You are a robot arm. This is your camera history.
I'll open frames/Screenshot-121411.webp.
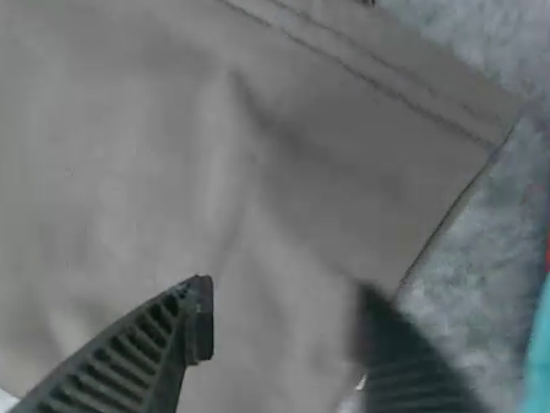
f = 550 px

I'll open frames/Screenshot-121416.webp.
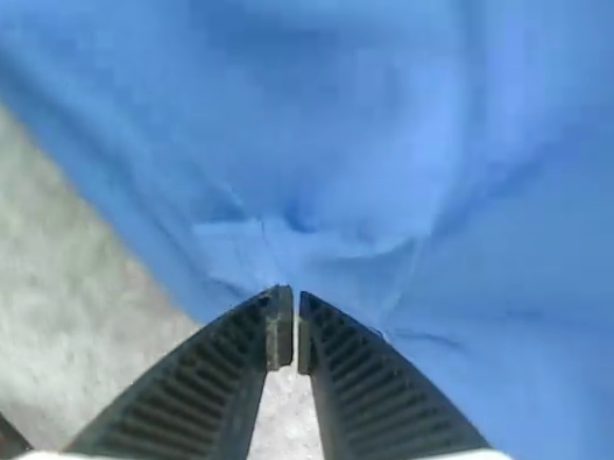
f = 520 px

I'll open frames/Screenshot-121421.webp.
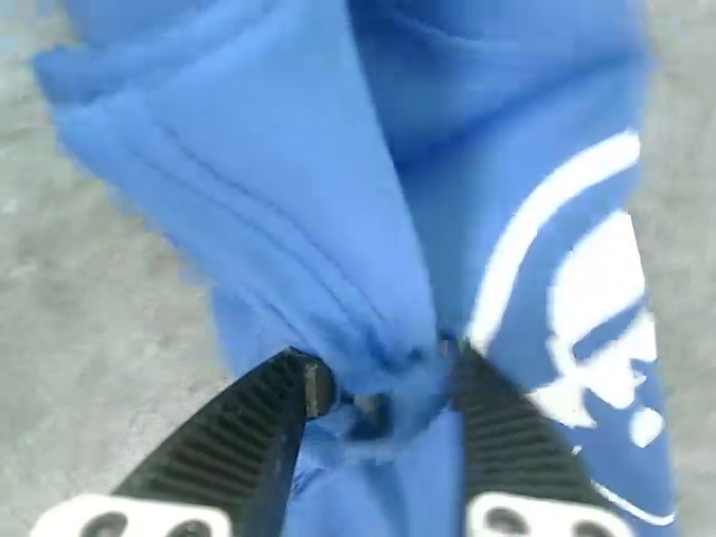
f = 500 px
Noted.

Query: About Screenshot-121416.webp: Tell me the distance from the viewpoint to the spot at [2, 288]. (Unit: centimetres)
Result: 17 cm
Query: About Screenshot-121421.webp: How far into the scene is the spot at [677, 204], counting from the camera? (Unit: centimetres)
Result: 13 cm
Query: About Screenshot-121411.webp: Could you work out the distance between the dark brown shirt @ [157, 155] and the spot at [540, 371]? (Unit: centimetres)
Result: 14 cm
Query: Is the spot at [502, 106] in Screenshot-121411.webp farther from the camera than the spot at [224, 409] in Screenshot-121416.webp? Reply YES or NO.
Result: YES
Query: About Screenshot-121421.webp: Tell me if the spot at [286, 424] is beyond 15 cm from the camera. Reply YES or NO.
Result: NO
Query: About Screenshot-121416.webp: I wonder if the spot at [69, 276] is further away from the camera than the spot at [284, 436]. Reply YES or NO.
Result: NO
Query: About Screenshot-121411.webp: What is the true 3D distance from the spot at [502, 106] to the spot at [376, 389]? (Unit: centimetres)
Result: 12 cm
